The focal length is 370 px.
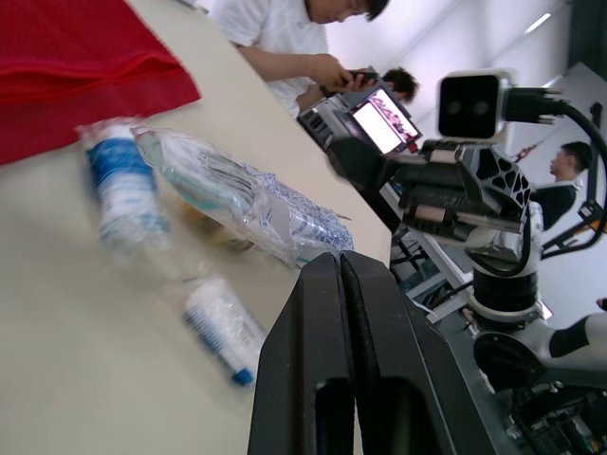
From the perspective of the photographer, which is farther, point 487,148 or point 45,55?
point 45,55

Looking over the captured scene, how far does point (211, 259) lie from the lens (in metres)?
0.267

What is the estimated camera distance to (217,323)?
213 mm

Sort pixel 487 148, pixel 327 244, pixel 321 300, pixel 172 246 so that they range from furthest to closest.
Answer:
pixel 172 246 > pixel 487 148 > pixel 327 244 > pixel 321 300

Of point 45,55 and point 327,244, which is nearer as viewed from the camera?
point 327,244

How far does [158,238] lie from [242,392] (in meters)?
0.107

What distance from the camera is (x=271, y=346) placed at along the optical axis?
6.5cm

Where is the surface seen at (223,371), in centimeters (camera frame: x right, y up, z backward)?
(-4.6, -8.1, -21.2)

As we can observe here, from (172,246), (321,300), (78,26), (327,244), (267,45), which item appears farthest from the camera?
(267,45)

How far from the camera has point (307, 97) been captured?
1.118m

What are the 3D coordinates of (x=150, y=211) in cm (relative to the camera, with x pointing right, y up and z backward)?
(-9.1, 1.1, -21.9)

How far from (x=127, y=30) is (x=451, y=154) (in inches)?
13.33

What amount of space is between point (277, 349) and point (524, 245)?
290 millimetres

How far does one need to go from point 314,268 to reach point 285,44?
1.124 metres

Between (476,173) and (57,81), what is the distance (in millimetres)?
268

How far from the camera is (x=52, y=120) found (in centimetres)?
22.5

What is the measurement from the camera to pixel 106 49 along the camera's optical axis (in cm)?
31.2

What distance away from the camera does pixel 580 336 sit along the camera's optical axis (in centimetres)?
32.0

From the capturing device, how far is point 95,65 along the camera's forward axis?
283mm

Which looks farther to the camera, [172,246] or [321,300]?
[172,246]

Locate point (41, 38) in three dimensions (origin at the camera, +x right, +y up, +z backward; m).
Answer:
(-0.181, 0.133, -0.254)

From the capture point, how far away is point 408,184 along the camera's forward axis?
0.738 ft

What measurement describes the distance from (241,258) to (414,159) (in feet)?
0.503
